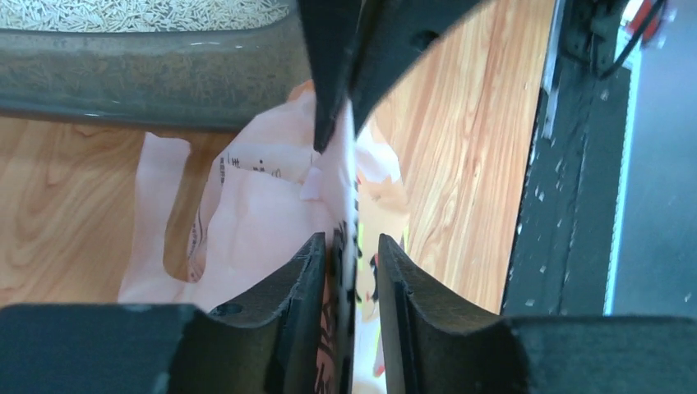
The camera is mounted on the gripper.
> How much larger is the depth of the point at [437, 153] than that of the bag at [262, 206]? Answer in a sentence.
The point at [437, 153] is 15.8 centimeters farther back.
> How much larger is the depth of the point at [567, 162] than that of the litter box at [148, 82]? Answer in a sentence.
The point at [567, 162] is 18.7 centimeters farther back.
> How much larger is the depth of the point at [73, 242] than that of the point at [362, 136]? Answer in a sentence.
The point at [73, 242] is 5.8 centimeters farther back.
